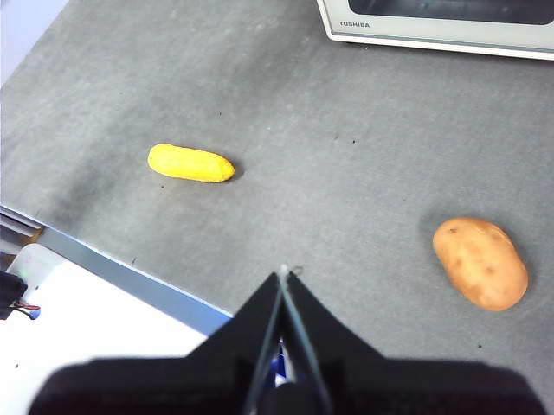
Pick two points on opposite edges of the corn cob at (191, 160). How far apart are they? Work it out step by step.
Physical span: about 4.0 cm
Edge pixels: (188, 179), (194, 149)
Span in the image = sqrt((194 - 188)^2 + (179 - 149)^2) = 31 px
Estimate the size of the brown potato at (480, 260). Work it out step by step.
Physical span: about 8.9 cm
Edge pixels: (457, 217), (507, 308)
Span in the image = sqrt((507 - 457)^2 + (308 - 217)^2) = 104 px
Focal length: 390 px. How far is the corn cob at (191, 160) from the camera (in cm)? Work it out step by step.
Distance from the camera = focal length * physical span / span in the image = 390 * 4.0 / 31 = 50.3 cm
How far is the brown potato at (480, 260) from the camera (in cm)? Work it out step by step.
Distance from the camera = focal length * physical span / span in the image = 390 * 8.9 / 104 = 33.4 cm
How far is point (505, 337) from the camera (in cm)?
35.9
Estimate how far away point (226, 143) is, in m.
0.56
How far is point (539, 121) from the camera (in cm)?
43.1
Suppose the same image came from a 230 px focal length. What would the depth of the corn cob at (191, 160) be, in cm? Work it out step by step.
Distance from the camera = focal length * physical span / span in the image = 230 * 4.0 / 31 = 29.7 cm
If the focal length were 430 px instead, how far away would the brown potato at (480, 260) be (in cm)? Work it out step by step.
Distance from the camera = focal length * physical span / span in the image = 430 * 8.9 / 104 = 36.8 cm
